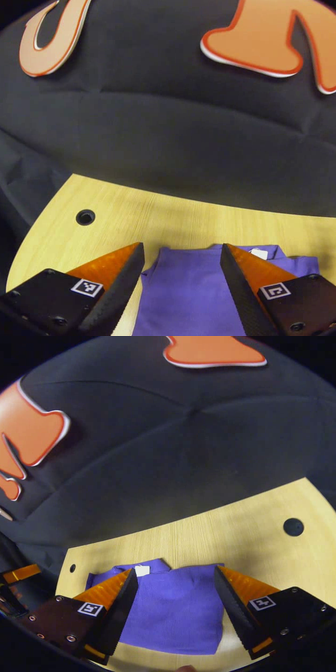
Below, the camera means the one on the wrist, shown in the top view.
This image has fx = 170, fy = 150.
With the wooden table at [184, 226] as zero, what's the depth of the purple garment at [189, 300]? Approx. -16.6 centimeters
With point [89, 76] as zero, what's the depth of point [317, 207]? Approx. 13.5 centimeters
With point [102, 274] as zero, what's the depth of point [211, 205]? Approx. 38.7 centimeters
